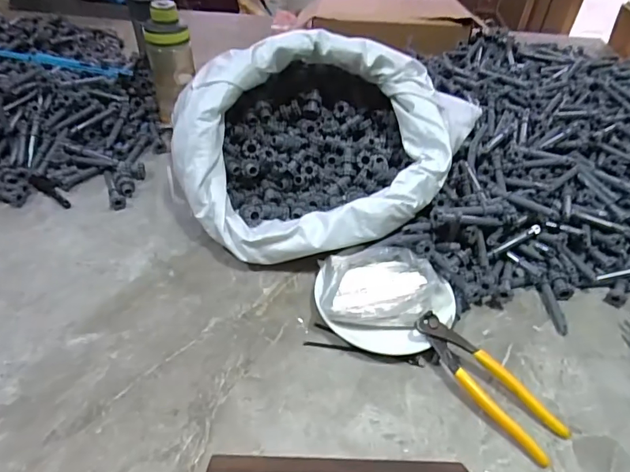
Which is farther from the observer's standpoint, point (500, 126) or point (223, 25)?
point (223, 25)

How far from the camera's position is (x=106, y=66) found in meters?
0.83

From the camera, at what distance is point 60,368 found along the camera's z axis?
0.45m

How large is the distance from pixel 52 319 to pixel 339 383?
1.046ft

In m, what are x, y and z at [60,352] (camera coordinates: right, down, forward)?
(-0.259, 0.119, 0.462)

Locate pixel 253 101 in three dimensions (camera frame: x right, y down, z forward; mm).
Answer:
(-86, -189, 639)

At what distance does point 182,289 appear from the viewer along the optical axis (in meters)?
0.53

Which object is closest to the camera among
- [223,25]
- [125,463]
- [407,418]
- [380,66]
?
[125,463]

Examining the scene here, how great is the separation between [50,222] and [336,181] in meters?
0.39

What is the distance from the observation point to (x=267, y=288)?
541 mm

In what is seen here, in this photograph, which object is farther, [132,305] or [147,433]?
[132,305]

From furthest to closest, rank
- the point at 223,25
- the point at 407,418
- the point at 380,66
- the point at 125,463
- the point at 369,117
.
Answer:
the point at 223,25 → the point at 369,117 → the point at 380,66 → the point at 407,418 → the point at 125,463

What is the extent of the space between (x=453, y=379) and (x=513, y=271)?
0.616ft

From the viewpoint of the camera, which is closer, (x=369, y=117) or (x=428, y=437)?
(x=428, y=437)

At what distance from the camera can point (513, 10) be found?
2177 millimetres

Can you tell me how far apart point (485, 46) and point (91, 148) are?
2.512 ft

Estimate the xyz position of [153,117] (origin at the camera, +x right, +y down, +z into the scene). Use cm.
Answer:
(-28.9, -21.2, 81.0)

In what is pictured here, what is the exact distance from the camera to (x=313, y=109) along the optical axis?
0.66 metres

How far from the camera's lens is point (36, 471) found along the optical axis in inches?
14.95

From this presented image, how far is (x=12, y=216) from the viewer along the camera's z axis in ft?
2.04

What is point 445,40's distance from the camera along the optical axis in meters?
0.92

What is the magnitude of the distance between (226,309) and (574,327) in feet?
1.31

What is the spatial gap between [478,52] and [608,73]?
0.24 m
